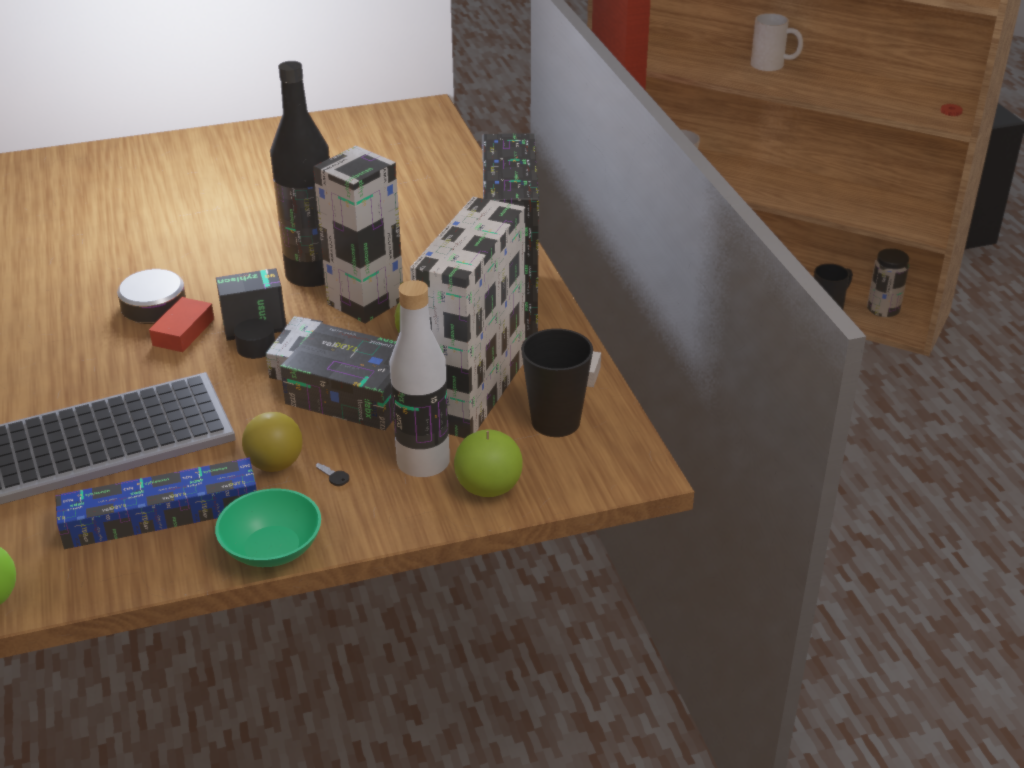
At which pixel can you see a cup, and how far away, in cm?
(556, 387), 150.7 cm

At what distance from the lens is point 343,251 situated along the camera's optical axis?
170.5 centimetres

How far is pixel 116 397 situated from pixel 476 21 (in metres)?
3.089

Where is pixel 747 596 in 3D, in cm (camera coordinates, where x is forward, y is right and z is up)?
(181.3, 31.6, -28.5)

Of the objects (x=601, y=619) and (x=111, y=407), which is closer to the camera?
(x=111, y=407)

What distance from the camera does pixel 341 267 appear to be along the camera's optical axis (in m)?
1.725

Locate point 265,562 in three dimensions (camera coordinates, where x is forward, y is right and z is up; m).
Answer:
(1.359, -0.248, -0.180)

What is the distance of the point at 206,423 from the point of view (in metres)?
1.563

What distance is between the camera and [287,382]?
1.591 meters

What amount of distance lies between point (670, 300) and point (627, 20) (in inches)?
33.93

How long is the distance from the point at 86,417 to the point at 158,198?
0.552 metres

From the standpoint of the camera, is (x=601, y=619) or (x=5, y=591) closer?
(x=5, y=591)

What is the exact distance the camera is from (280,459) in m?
1.481

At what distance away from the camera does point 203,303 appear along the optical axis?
174.6cm

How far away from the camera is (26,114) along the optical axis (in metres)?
2.117

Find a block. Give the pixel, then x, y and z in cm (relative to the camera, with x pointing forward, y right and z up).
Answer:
(182, 324), at (170.7, -41.7, 7.5)

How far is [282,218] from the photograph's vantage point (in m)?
1.771

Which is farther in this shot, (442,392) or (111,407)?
(111,407)

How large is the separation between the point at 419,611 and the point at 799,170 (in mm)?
1380
